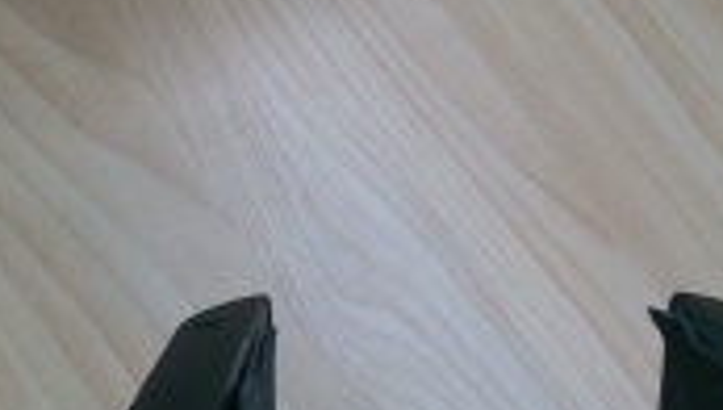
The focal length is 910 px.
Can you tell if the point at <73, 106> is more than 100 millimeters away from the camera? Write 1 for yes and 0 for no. 1
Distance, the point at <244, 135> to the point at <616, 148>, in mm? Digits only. 115
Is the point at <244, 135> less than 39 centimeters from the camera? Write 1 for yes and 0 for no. 1
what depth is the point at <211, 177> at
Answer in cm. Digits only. 25.1
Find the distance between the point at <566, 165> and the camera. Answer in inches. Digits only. 10.9
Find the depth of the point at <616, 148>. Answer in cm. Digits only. 28.4
